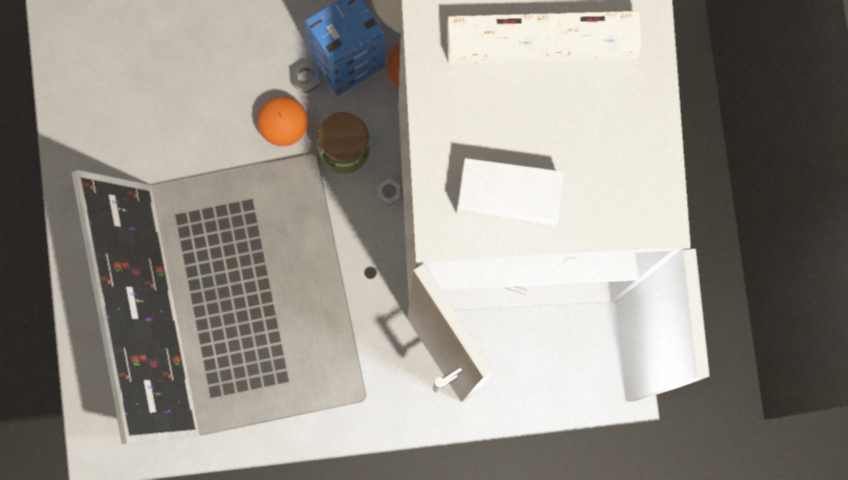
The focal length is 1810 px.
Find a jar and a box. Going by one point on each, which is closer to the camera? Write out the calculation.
Jar: pixel (343, 142), depth ≈ 247.4 cm
Box: pixel (543, 37), depth ≈ 195.7 cm
Compare the depths: 195.7 < 247.4
Closer to the camera: box
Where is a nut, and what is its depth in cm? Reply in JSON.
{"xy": [394, 186], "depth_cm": 255.2}
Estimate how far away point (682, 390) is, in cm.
317.5
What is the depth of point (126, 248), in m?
2.426
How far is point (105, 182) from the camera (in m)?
2.413
